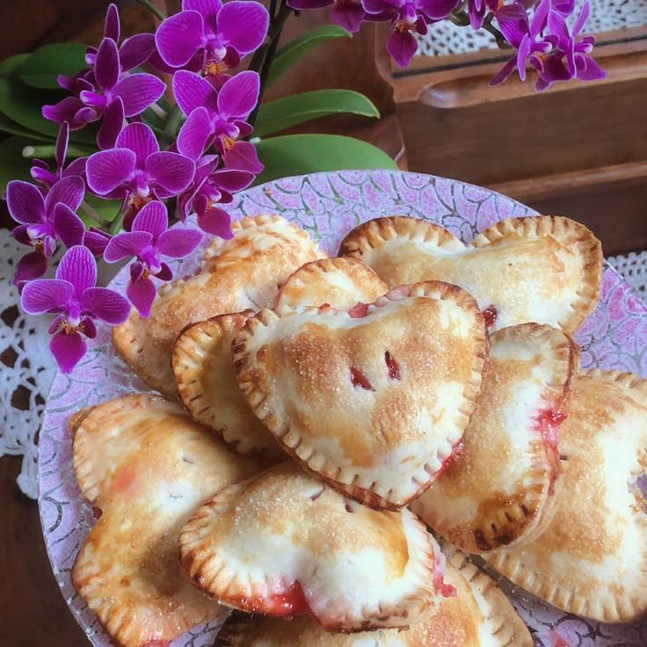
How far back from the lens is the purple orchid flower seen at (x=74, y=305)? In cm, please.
40.3 centimeters.
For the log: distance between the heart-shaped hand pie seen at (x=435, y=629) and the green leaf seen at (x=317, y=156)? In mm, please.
241 millimeters.
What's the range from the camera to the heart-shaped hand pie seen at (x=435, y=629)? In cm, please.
40.9 centimeters.
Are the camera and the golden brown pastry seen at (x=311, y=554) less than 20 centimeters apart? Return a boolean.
False
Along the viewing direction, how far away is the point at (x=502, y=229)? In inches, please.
19.4 inches.
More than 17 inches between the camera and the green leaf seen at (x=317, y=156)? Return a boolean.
True
